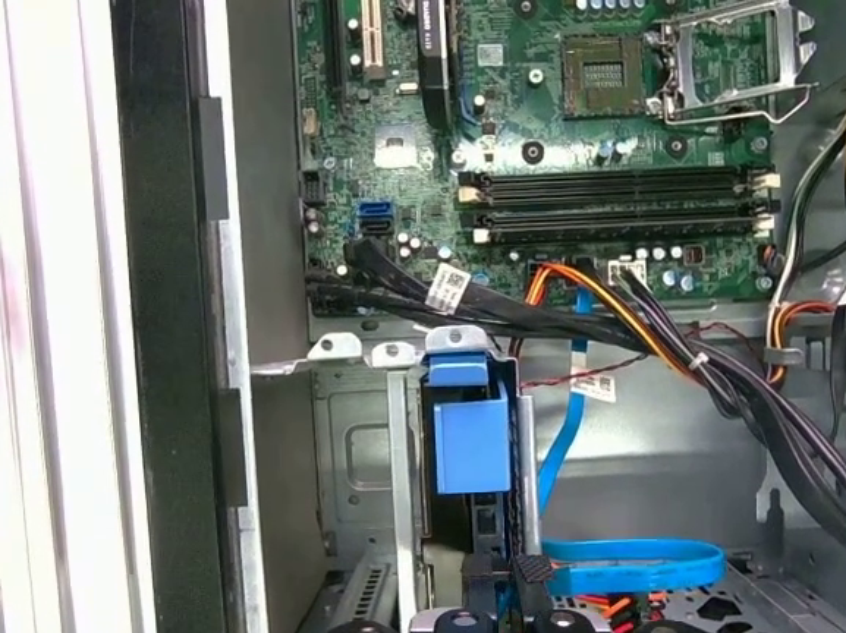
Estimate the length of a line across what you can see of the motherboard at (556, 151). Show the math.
Physical span ≈ 24.2 cm
Opposite edges: (302, 151), (770, 151)
Span in pixels = 770 - 302 = 468 px
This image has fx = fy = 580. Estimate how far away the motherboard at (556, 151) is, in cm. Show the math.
Distance = focal length * physical span / span in pixels = 580 * 24.2 / 468 = 30.0 cm
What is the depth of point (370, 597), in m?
0.271
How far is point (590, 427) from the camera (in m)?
0.324
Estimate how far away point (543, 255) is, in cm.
28.1
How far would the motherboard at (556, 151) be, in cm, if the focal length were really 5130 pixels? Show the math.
Distance = focal length * physical span / span in pixels = 5130 * 24.2 / 468 = 265.3 cm
